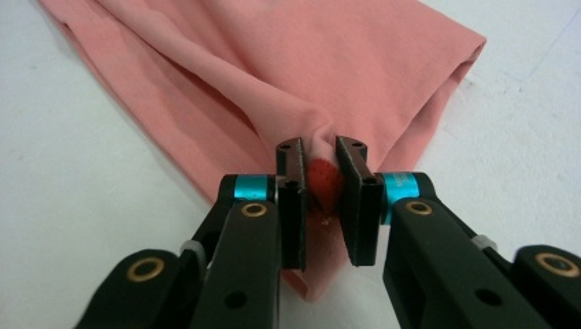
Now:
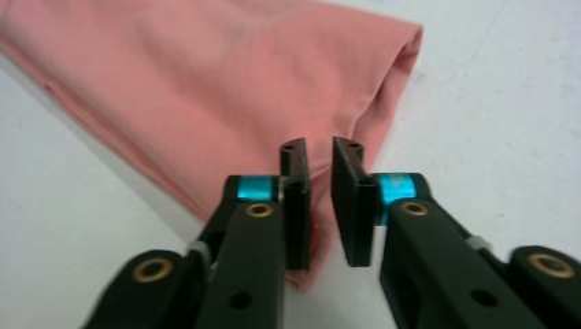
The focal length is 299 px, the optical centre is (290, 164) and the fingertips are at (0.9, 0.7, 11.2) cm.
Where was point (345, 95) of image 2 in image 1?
[389, 98]
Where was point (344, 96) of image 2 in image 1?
[387, 99]
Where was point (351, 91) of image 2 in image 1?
[396, 95]
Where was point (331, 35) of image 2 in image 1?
[384, 28]
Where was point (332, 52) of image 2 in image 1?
[382, 44]
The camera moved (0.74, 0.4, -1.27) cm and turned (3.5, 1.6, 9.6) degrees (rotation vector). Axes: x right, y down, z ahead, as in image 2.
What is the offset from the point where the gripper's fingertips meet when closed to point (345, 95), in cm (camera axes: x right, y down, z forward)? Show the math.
Match in image 1: (389, 98)
Lens distortion: small
With the camera's turn undone = (389, 98) rotated by (-3.5, -1.6, -9.6) degrees = (368, 103)
Disparity in x = 368 - 345 = 23 px
Pixels from centre = 368 - 290 = 78 px
Depth = (focal length · move right - pixels from centre · move ahead) / disparity = (299 · 0.74 - 78 · (-1.27)) / 23 = (221.26 - (-99.06)) / 23 = 320.32 / 23 = 13.9 cm
Right of the camera = (x - centre x) · depth / focal length = (345 - 290) · 13.9 / 299 = 2.6 cm
Down from the camera = (y - centre y) · depth / focal length = (95 - 164) · 13.9 / 299 = -3.2 cm
From the fingertips = (right, down, depth) - fingertips = (2.6, -3.2, 13.9) - (0.9, 0.7, 11.2) = (1.7, -3.9, 2.7) cm
Between the fingers? no
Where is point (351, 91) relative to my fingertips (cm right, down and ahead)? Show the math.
Match in image 1: (396, 95)
Lens distortion: small
With the camera's turn undone = (396, 95) rotated by (-3.5, -1.6, -9.6) degrees = (374, 99)
Disparity in x = 374 - 351 = 23 px
Pixels from centre = 374 - 290 = 84 px
Depth = (focal length · move right - pixels from centre · move ahead) / disparity = (299 · 0.74 - 84 · (-1.27)) / 23 = (221.26 - (-106.68)) / 23 = 327.94 / 23 = 14.3 cm
Right of the camera = (x - centre x) · depth / focal length = (351 - 290) · 14.3 / 299 = 2.9 cm
Down from the camera = (y - centre y) · depth / focal length = (91 - 164) · 14.3 / 299 = -3.5 cm
From the fingertips = (right, down, depth) - fingertips = (2.9, -3.5, 14.3) - (0.9, 0.7, 11.2) = (2.0, -4.2, 3.1) cm
Between the fingers? no
